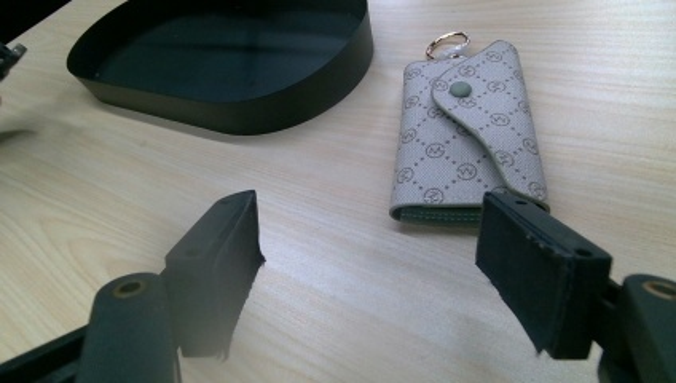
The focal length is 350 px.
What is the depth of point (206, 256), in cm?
6.7
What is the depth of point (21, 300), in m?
0.195
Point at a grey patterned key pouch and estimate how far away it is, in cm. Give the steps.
Location: (467, 153)
Edge pixels: (397, 151), (531, 124)
Span in the image = √((531 − 397)² + (151 − 124)²) = 137 px
Physical span ≈ 6.2 cm
Distance = focal length × physical span / span in the image = 350 × 6.2 / 137 = 15.8 cm
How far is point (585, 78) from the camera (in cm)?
19.4
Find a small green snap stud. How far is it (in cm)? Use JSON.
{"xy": [461, 90], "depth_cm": 17.1}
